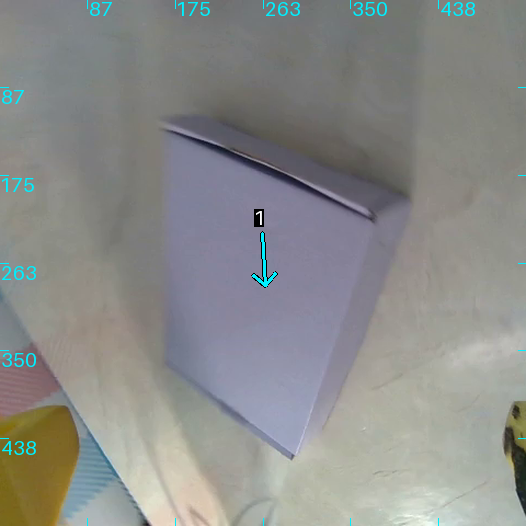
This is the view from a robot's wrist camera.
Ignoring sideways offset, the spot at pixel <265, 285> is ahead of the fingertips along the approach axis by 14.7 cm.
